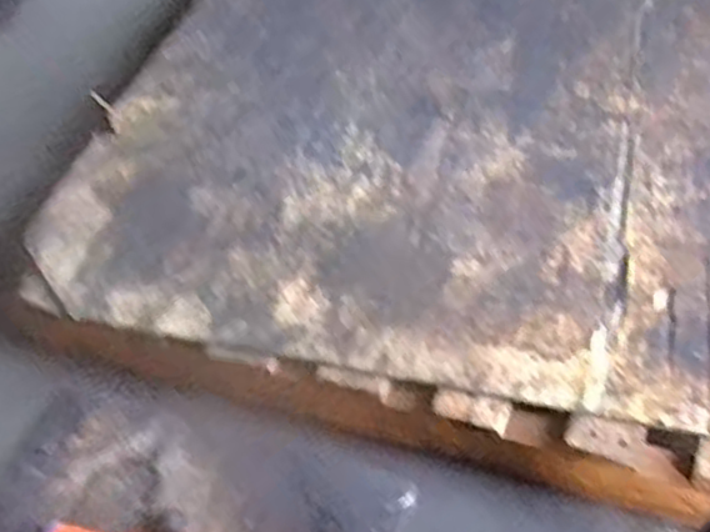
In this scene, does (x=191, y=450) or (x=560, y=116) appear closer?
(x=191, y=450)

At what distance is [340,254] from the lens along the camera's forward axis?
105.2 cm

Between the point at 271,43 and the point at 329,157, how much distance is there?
1.040ft

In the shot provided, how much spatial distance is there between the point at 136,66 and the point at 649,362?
0.926m

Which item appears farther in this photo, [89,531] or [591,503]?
[591,503]

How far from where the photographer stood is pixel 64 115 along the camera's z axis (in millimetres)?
1592

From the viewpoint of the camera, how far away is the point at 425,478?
3.070ft

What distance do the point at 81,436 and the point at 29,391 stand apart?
2.778 ft

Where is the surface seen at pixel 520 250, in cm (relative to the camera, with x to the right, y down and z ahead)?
(21.2, -2.0, 103.2)

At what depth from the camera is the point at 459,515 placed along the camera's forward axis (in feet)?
3.027

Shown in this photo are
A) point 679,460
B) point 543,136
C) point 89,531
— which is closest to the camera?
point 89,531

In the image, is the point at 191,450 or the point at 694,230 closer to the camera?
the point at 191,450

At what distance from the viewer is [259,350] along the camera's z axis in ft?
3.224

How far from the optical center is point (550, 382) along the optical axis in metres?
0.899

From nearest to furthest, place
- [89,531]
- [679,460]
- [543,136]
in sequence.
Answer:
1. [89,531]
2. [679,460]
3. [543,136]

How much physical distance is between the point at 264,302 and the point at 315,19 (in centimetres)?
59.5

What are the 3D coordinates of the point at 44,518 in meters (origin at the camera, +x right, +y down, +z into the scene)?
(-0.249, 0.207, 0.725)

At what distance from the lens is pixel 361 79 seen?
1.259 m

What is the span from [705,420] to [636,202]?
1.076 feet

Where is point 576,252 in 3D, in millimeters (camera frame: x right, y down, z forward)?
(281, -16, 1012)

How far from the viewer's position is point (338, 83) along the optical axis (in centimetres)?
126.7

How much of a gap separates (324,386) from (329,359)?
0.033m

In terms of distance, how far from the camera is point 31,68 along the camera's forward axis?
64.83 inches
